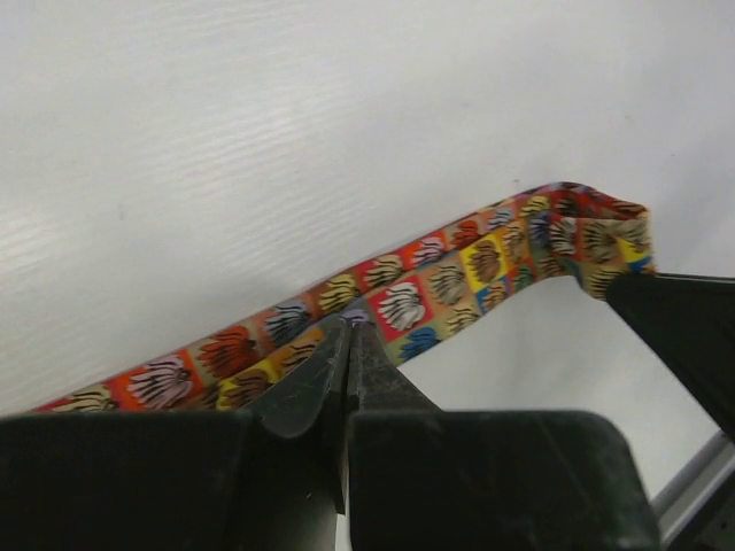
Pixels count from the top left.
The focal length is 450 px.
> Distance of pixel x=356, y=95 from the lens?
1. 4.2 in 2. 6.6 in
2
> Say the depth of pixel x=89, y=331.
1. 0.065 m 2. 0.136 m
2
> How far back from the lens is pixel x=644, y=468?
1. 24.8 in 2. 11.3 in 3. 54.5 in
2
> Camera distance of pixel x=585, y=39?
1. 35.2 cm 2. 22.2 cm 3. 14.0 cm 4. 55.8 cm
2
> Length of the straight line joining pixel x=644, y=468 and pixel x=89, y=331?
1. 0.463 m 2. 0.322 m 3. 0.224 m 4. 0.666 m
2
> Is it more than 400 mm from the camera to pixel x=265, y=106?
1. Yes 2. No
2
